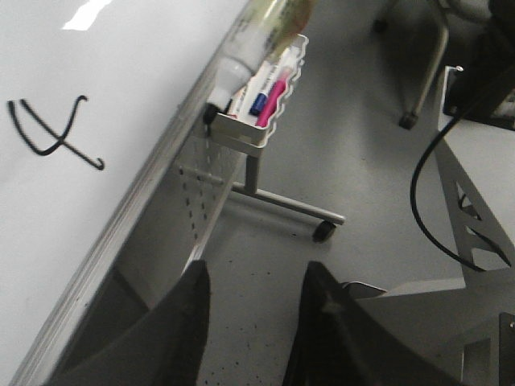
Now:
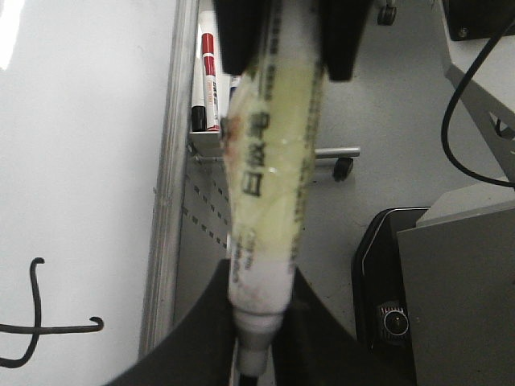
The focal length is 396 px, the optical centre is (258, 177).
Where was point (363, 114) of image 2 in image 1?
[358, 193]
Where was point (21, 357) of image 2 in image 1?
[43, 150]
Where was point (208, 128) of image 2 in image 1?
[228, 114]
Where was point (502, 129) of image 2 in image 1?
[465, 204]
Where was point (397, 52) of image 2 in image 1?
[405, 153]
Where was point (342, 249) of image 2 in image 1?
[296, 305]
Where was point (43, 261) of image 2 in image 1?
[86, 100]
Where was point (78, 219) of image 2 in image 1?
[120, 89]
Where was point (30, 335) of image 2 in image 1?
[55, 140]
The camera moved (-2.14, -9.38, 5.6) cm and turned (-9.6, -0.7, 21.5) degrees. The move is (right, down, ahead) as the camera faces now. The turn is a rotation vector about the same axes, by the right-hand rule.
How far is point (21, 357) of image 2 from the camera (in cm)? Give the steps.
Same point in image 1: (43, 150)
Lens distortion: small
Corrected for the turn = (43, 150) rotated by (9.6, 0.7, -21.5) degrees = (40, 165)
Parallax in y = 165 - 357 = -192 px
Pixels from centre = 165 - 177 = -12 px
Depth = (focal length · move down - pixels from centre · move ahead) / parallax = (396 · (-9.38) - (-12) · 5.6) / (-192) = (-3714.48 - (-67.2)) / (-192) = -3647.28 / (-192) = 19.0 cm
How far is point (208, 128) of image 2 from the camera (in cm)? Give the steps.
Same point in image 1: (228, 114)
Lens distortion: small
Corrected for the turn = (228, 114) rotated by (9.6, 0.7, -21.5) degrees = (197, 61)
Parallax in y = 61 - 128 = -67 px
Pixels from centre = 61 - 177 = -116 px
Depth = (focal length · move down - pixels from centre · move ahead) / parallax = (396 · (-9.38) - (-116) · 5.6) / (-67) = (-3714.48 - (-649.6)) / (-67) = -3064.88 / (-67) = 45.7 cm
